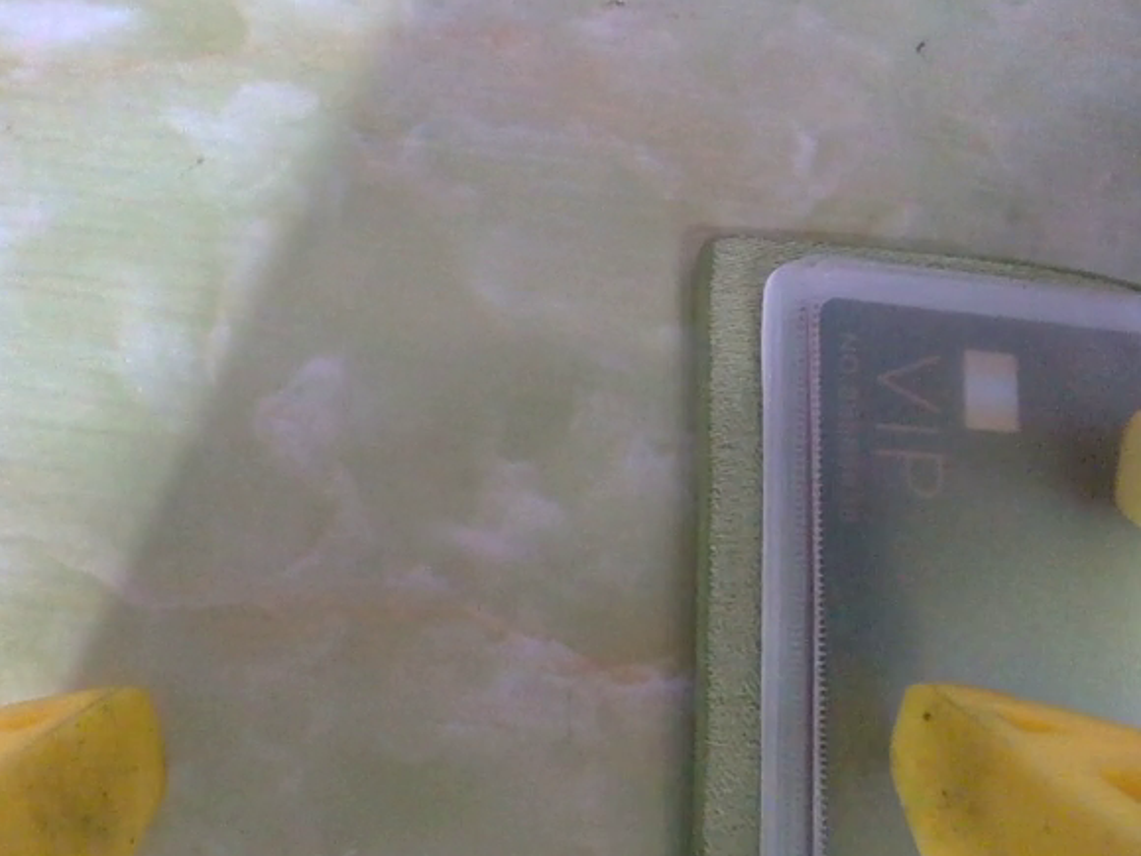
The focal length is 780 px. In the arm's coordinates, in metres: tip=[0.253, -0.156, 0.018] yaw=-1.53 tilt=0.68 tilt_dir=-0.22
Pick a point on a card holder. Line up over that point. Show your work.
Card holder: pixel (732, 551)
Where the gripper would land: (508, 664)
Error right in the image ≈ 0.031 m
Error up in the image ≈ 0.015 m
Image right, in the arm's axes = (cos(yaw), sin(yaw)) = (cos(-1.53), sin(-1.53)) = (0.041, -0.999)
Image up, in the arm's axes = (-sin(yaw), cos(yaw)) = (0.999, 0.041)
Move = error right × image right + error up × image up = 0.031 × (0.041, -0.999) + 0.015 × (0.999, 0.041) = (0.016, -0.030) m
Goal = tip + move = (0.253, -0.156) + (0.016, -0.030) = (0.269, -0.186) m
Length of the move = √(0.016² + (-0.030)²) = 0.034 m
Lined up already (within 0.02 m)? 0.034 ≥ 0.02, so no
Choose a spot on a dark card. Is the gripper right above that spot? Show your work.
Dark card: pixel (945, 473)
Where the gripper would land: (508, 664)
Error right in the image ≈ 0.059 m
Error up in the image ≈ 0.026 m
Image right, in the arm's axes = (cos(yaw), sin(yaw)) = (cos(-1.53), sin(-1.53)) = (0.041, -0.999)
Image up, in the arm's axes = (-sin(yaw), cos(yaw)) = (0.999, 0.041)
Move = error right × image right + error up × image up = 0.059 × (0.041, -0.999) + 0.026 × (0.999, 0.041) = (0.028, -0.058) m
Goal = tip + move = (0.253, -0.156) + (0.028, -0.058) = (0.281, -0.214) m
Length of the move = √(0.028² + (-0.058)²) = 0.064 m
Lined up (within 0.02 m)? 0.064 ≥ 0.02, so no
